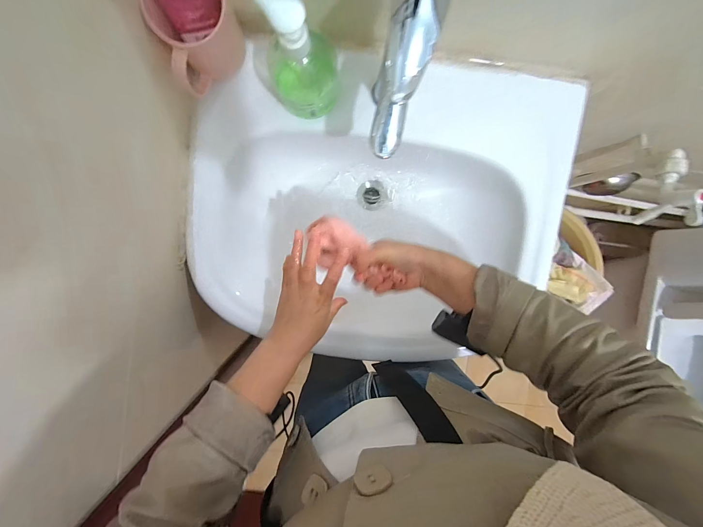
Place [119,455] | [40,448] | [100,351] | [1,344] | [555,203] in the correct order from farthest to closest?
[555,203] > [119,455] > [100,351] > [40,448] > [1,344]

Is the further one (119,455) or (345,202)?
(345,202)

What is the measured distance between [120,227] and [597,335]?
499 millimetres

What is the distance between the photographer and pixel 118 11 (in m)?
0.30

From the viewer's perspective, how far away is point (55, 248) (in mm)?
262

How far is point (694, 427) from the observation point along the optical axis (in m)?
0.20

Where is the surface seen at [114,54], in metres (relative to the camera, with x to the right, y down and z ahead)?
(-0.248, -0.218, 0.310)

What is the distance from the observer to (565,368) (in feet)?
0.91

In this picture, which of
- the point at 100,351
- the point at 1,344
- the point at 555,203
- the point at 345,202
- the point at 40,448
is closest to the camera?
the point at 1,344

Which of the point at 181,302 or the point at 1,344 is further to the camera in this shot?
the point at 181,302

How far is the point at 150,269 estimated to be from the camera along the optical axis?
392 millimetres

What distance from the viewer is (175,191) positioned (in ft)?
1.38

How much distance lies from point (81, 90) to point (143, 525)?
0.39m

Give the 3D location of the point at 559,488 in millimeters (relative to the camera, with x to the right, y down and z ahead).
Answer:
(113, 122, 161)

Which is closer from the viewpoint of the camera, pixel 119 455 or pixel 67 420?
pixel 67 420

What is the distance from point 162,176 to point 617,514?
51.1 cm

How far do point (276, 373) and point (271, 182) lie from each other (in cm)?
33.3

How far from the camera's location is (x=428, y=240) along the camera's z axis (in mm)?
587

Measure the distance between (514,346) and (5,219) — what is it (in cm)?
46.1

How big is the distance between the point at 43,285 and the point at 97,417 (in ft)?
0.54

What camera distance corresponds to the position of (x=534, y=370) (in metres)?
0.30

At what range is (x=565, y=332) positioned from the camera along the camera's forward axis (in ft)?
0.93

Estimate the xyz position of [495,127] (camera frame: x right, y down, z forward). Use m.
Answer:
(0.219, -0.207, 0.452)
